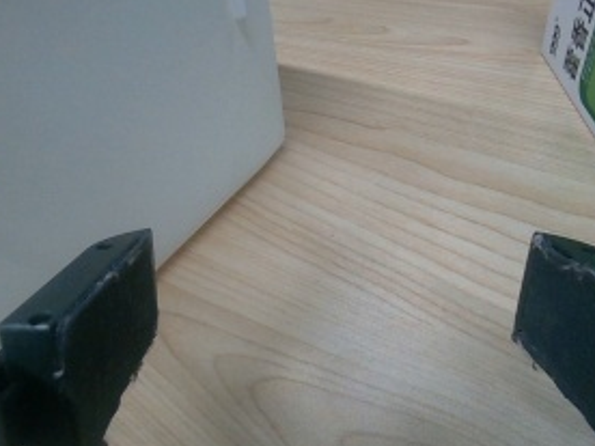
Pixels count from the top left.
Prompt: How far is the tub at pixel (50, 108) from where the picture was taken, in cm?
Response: 11.2 centimeters.

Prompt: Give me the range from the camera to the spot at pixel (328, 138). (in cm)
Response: 21.7 centimeters.

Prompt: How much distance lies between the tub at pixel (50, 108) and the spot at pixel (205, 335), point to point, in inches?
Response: 3.1 inches.

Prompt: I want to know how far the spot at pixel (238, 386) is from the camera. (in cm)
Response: 13.5 centimeters.

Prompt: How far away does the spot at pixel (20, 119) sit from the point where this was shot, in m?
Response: 0.106 meters.

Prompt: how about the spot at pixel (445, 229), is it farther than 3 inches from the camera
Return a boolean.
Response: True

